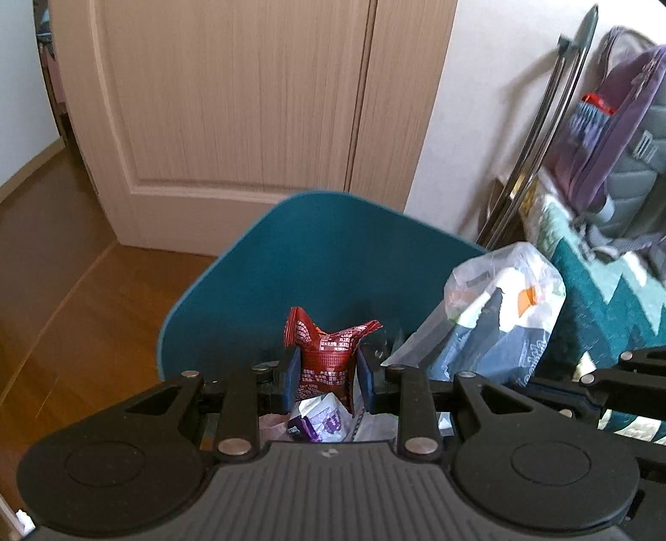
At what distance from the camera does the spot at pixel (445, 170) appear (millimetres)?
636 millimeters

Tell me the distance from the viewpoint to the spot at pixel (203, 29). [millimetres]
391 millimeters

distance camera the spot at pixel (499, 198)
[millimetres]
562 millimeters

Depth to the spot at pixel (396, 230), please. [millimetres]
280 millimeters

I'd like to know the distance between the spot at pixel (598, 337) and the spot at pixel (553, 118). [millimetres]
371 millimeters

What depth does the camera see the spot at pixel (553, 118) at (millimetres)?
409 millimeters

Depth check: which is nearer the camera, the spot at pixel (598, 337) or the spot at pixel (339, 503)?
the spot at pixel (339, 503)

